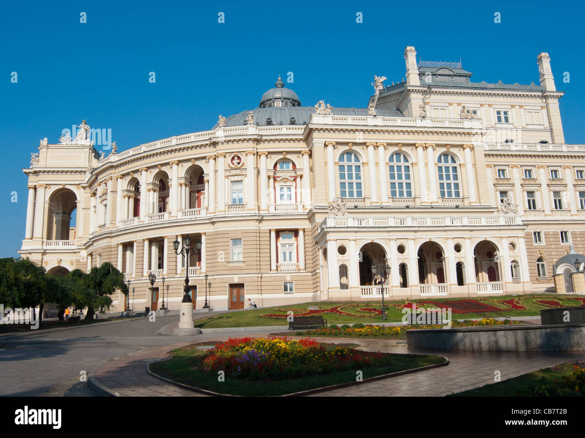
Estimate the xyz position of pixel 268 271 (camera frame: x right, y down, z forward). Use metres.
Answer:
(-2.76, 5.99, 53.71)

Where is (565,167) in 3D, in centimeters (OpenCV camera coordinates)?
(3694, -704, 6431)

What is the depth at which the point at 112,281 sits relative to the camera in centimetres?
4563

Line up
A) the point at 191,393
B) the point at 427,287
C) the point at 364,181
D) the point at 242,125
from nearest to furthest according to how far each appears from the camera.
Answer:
1. the point at 191,393
2. the point at 427,287
3. the point at 364,181
4. the point at 242,125

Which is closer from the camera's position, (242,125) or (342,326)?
(342,326)

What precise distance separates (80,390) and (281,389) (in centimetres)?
535

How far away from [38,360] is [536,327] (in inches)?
726

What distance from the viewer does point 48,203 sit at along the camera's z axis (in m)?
70.9

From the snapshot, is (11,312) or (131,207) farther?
(131,207)

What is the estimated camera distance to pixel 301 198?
185ft

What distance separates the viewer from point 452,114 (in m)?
64.7

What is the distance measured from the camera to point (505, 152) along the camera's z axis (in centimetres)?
6291

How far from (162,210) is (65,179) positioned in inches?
778

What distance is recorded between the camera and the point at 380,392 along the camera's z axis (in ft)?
33.6

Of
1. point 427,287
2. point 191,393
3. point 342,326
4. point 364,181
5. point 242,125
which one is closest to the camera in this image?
point 191,393

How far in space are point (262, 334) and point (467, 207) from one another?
35508 mm

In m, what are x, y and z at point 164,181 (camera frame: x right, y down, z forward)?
(-17.40, -5.05, 64.19)

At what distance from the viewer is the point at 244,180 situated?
183ft

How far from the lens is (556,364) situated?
40.8ft

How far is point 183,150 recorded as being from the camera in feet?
191

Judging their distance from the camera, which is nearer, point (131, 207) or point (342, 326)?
point (342, 326)

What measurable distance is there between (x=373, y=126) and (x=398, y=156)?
4.76 m

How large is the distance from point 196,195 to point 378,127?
81.0ft
